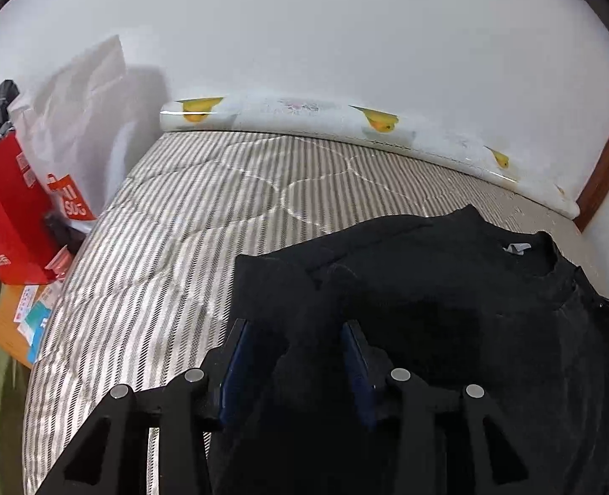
1. Distance of pixel (173, 110) from the lens?
Options: 81.7 cm | 137.1 cm | 29.0 cm | 48.7 cm
29.0 cm
2. What's the depth to pixel (421, 141)?
Options: 32.2 cm | 54.7 cm | 93.1 cm
32.2 cm
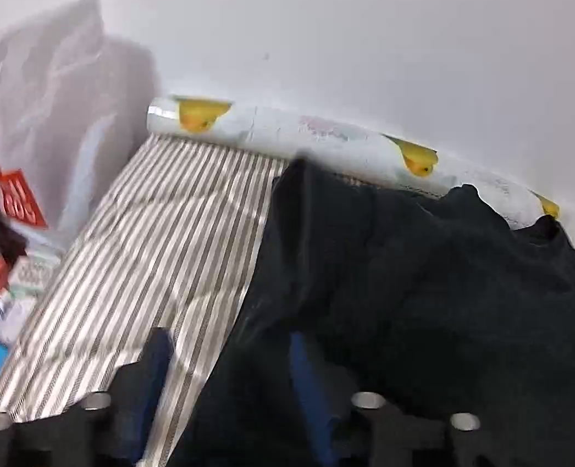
3. Distance of pixel (487, 250) from the lens?
Options: 28.9 cm | 42.8 cm | 19.4 cm
28.9 cm
4. What's the depth to pixel (444, 300)?
Options: 38.7 cm | 13.2 cm | 22.6 cm | 66.3 cm
22.6 cm
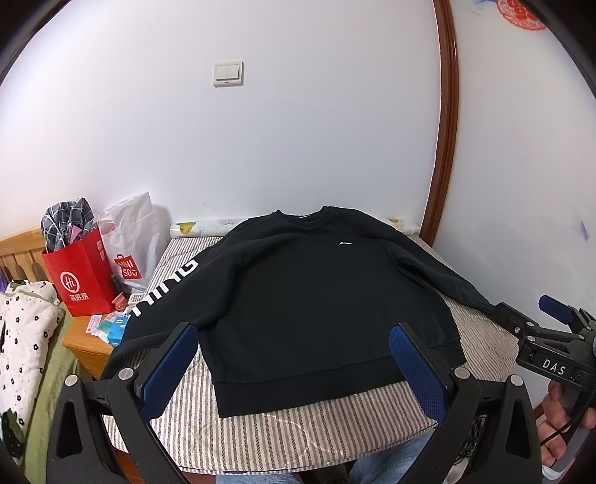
5. Distance of pixel (234, 165) from the lens?
Options: 63.0 cm | 41.3 cm
63.0 cm
6. What's the depth to pixel (249, 338)?
Options: 36.4 cm | 21.9 cm
36.4 cm
